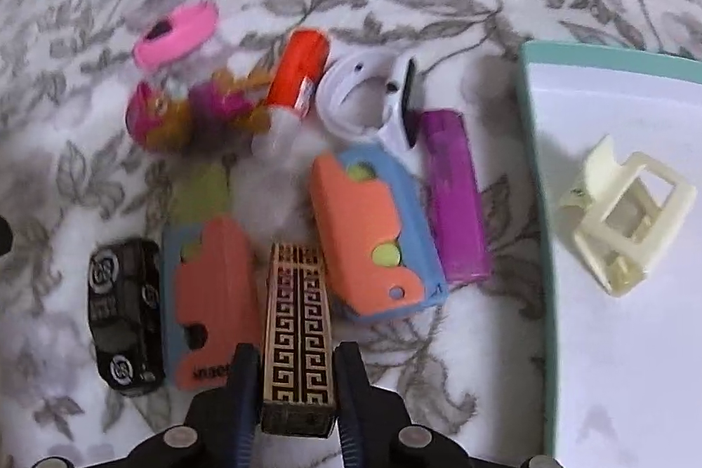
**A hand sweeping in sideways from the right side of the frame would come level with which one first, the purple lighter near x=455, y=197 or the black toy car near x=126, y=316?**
The purple lighter

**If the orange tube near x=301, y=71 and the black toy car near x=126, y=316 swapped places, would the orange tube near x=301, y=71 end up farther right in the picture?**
No

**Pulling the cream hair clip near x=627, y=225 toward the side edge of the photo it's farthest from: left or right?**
Left

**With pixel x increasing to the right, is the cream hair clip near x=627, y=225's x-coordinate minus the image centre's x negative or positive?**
Positive

